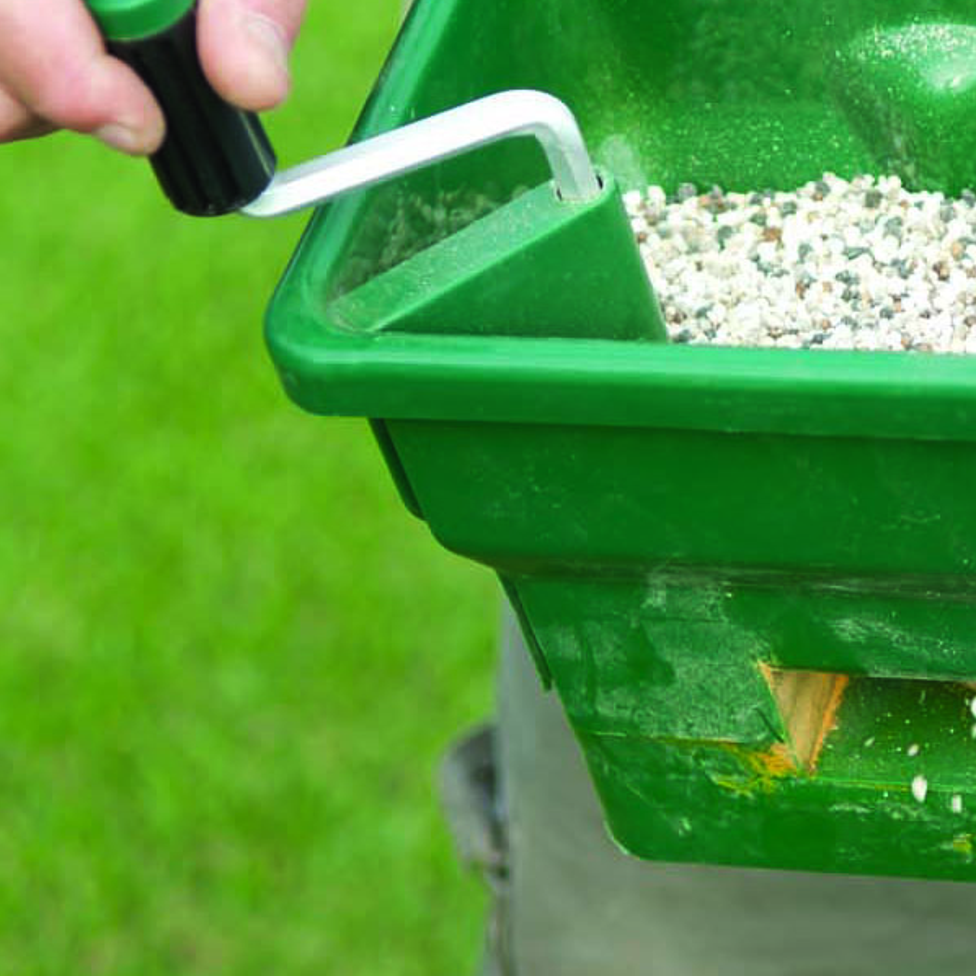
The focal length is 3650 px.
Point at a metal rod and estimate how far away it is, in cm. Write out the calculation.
Pixel: (441, 146)
Edge pixels: (244, 206), (576, 126)
Size in the image = √((576 - 244)² + (206 - 126)²) = 342 px
Actual size ≈ 7.2 cm
Distance = focal length · actual size / size in the image = 3650 · 7.2 / 342 = 76.8 cm
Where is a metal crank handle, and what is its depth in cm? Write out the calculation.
Pixel: (237, 136)
Edge pixels: (111, 51), (593, 196)
Size in the image = √((593 - 111)² + (196 - 51)²) = 503 px
Actual size ≈ 10.3 cm
Distance = focal length · actual size / size in the image = 3650 · 10.3 / 503 = 74.7 cm
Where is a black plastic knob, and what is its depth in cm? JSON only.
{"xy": [175, 77], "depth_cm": 73.6}
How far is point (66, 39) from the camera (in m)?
0.727
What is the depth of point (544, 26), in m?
0.863
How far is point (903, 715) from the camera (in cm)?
83.1
